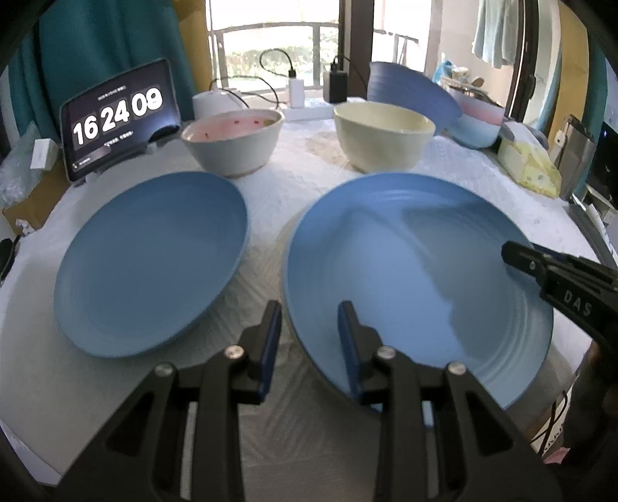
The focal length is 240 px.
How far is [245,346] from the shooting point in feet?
0.268

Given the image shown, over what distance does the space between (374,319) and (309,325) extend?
43mm

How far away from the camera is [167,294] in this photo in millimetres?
144

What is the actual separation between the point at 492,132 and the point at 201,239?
1.530 ft

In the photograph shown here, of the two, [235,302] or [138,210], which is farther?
[138,210]

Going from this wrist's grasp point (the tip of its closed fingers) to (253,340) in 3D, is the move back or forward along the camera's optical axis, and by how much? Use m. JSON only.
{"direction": "back", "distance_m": 0.045}

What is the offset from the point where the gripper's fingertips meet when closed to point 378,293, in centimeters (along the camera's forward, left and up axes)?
(1.6, -4.6, 0.6)

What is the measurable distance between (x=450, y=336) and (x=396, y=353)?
0.076 metres

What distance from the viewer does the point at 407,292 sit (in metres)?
0.147

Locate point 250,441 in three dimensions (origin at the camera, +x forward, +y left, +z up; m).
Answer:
(0.090, 0.029, -0.099)

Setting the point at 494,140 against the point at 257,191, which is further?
the point at 494,140

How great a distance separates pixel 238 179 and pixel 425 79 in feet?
0.884

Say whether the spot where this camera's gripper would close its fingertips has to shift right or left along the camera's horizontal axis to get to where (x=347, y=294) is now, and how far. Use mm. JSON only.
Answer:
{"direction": "right", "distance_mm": 25}

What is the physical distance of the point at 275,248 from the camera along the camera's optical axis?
0.591 ft

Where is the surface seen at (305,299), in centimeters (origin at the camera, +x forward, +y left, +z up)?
(12.9, 0.1, -2.8)

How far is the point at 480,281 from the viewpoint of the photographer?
0.471ft

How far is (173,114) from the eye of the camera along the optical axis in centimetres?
32.5

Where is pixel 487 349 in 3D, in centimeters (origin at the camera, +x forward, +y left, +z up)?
(10.9, -11.6, -6.4)

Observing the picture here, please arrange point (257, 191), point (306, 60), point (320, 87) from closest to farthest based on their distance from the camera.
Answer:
point (257, 191) < point (306, 60) < point (320, 87)

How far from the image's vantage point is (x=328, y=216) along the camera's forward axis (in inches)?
6.82

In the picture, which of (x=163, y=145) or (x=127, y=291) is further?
(x=163, y=145)

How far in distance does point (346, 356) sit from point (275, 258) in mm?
103

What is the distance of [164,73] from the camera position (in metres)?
0.288

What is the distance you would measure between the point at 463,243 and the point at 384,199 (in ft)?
0.260

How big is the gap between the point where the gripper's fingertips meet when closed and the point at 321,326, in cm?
1.4

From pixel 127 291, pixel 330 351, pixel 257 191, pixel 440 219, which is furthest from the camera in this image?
pixel 257 191

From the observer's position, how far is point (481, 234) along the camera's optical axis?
16.5cm
